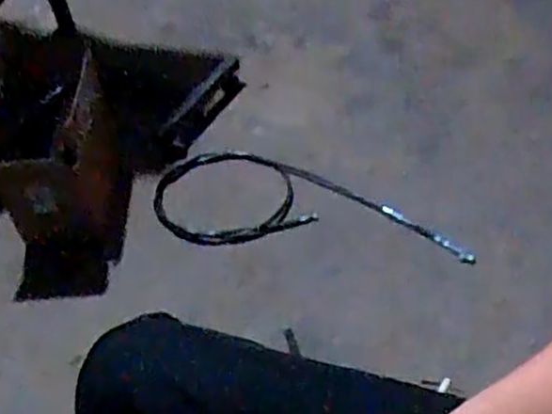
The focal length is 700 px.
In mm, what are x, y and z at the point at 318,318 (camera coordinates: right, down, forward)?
(68, 179, 1124)

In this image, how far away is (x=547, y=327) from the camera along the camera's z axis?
3.475ft

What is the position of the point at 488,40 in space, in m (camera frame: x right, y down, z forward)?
(0.470, -0.368, 1.529)

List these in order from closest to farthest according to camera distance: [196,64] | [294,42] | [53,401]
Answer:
[53,401] → [196,64] → [294,42]

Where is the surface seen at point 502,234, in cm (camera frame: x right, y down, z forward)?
(37.7, 4.6, 114.7)

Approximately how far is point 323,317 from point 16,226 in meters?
0.535

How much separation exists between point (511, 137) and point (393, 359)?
1.897ft

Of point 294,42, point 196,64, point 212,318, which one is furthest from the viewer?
point 294,42

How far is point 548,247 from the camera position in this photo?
1113 millimetres

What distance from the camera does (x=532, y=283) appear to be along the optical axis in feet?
3.610

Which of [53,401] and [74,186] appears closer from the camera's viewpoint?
[53,401]

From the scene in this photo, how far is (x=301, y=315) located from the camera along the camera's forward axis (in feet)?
3.701

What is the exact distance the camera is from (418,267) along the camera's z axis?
1.153 metres

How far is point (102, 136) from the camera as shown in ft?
4.125

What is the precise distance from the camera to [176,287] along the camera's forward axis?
3.851ft

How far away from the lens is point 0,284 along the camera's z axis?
3.870 ft

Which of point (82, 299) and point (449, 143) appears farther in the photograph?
point (449, 143)

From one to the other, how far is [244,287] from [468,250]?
37.9cm

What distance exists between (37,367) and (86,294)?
146mm

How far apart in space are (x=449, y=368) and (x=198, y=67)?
2.592ft

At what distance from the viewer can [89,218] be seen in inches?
47.38

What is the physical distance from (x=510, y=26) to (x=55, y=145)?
3.083ft

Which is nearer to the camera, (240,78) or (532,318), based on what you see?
(532,318)
